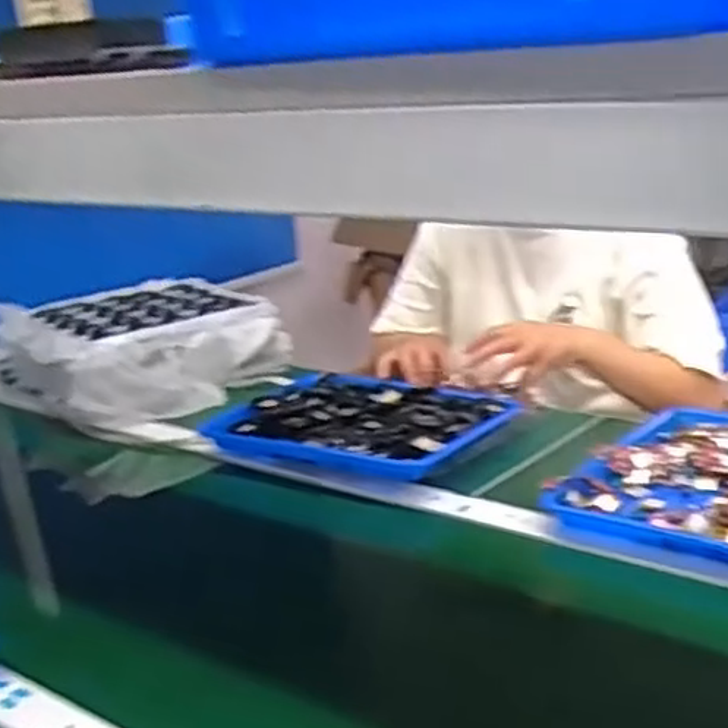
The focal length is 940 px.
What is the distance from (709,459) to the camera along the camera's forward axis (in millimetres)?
932

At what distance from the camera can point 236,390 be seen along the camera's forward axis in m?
1.359

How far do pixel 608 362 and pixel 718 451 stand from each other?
252 mm

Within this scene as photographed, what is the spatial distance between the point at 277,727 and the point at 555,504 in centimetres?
35.1

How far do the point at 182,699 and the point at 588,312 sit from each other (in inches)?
27.75

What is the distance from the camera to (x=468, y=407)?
106.6 centimetres

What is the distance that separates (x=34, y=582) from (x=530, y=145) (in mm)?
1401

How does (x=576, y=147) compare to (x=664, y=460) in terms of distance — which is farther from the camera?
(x=664, y=460)

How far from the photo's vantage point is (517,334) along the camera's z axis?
114.3cm

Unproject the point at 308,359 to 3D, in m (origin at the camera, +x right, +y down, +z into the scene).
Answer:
(-0.134, -0.002, 2.412)

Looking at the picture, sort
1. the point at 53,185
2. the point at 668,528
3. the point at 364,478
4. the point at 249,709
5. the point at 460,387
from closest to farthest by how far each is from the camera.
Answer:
the point at 53,185
the point at 668,528
the point at 249,709
the point at 364,478
the point at 460,387

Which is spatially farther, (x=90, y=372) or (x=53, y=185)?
(x=90, y=372)

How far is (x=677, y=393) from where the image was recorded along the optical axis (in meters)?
1.153

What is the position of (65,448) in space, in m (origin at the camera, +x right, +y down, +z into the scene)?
(-0.394, 0.119, 1.303)

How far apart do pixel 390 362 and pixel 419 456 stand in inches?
10.09

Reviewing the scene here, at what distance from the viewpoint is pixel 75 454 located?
1.300m

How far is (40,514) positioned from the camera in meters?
1.509

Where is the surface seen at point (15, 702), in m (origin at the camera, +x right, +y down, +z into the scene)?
(-0.255, 0.250, 0.694)

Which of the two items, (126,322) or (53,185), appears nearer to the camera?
(53,185)

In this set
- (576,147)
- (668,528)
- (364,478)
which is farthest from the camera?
(364,478)

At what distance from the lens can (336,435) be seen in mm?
1048

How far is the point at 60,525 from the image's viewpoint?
1532 mm

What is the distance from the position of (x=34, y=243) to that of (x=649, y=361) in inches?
34.61
